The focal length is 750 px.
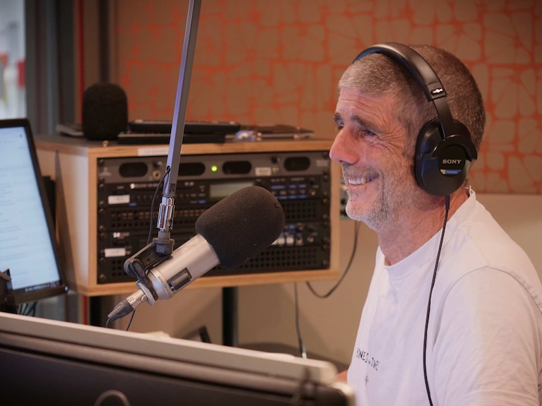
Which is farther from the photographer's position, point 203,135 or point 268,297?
point 268,297

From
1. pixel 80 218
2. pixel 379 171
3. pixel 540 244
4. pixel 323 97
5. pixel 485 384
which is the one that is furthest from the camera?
pixel 323 97

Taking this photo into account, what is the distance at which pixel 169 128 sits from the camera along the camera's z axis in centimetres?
186

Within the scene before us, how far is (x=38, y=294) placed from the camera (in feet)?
5.69

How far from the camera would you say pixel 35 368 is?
0.71 metres

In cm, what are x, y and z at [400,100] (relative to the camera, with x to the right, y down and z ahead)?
(22, -18, 130)

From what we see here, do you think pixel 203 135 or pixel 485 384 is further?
pixel 203 135

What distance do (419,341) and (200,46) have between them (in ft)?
5.60

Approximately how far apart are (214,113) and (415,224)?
1504 mm

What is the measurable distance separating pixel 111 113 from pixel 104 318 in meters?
0.60

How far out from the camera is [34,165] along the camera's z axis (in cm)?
175

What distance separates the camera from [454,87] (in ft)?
4.19

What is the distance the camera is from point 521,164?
8.26 feet

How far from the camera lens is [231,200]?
1091 mm

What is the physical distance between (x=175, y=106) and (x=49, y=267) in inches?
34.7

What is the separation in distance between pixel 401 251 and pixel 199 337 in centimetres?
146

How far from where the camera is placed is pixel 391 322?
4.37 ft

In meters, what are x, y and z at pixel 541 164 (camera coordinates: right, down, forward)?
(0.90, -0.13, 2.50)

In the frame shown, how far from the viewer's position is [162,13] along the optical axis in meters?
2.68

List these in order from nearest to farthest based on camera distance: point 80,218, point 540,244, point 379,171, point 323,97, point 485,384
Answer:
point 485,384 < point 379,171 < point 80,218 < point 540,244 < point 323,97

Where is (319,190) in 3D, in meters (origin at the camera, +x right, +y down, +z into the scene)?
(0.13, -0.03, 1.95)

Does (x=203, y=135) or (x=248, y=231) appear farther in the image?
(x=203, y=135)

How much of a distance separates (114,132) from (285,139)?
0.44m
